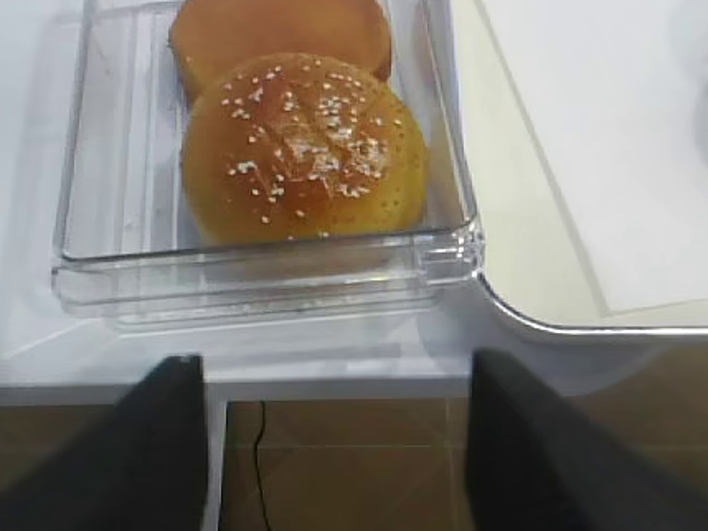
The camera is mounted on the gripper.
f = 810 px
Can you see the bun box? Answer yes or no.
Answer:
Yes
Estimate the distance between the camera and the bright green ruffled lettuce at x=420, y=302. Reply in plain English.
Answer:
I don't see any bright green ruffled lettuce in this image.
